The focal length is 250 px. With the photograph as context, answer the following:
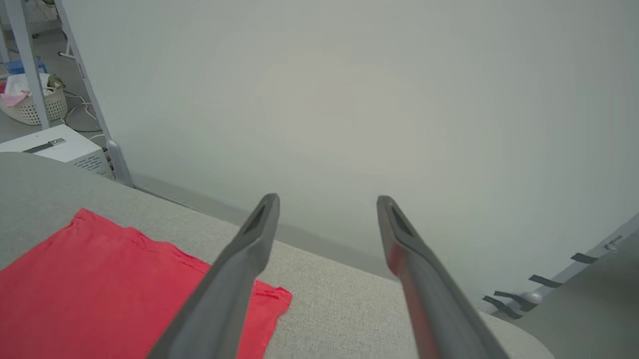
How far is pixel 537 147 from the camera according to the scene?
36.7 centimetres

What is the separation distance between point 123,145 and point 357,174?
0.684 m

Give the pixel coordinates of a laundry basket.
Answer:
(30, 102)

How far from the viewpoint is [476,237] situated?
0.492 meters

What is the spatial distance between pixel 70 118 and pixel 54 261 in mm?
1394

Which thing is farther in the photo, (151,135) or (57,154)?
(57,154)

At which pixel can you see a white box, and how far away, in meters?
(59, 147), 0.763 meters

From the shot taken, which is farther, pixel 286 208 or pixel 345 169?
pixel 286 208

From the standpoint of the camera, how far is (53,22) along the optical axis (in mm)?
1985

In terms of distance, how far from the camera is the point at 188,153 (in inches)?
24.41

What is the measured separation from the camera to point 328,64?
1.291ft

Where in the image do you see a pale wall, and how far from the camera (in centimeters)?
(350, 100), 41.6 centimeters

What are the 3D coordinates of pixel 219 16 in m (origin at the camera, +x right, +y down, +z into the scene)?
(-0.166, -0.274, 0.405)

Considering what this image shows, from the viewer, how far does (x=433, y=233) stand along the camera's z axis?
52.0cm

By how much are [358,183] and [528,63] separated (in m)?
0.321

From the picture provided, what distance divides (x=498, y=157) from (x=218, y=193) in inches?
25.02

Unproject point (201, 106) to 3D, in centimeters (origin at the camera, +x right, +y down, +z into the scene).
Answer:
(-25.2, -15.6, 52.4)

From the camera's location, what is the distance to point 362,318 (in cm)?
31.3

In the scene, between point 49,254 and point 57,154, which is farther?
point 57,154

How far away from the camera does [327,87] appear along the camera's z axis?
1.363 ft
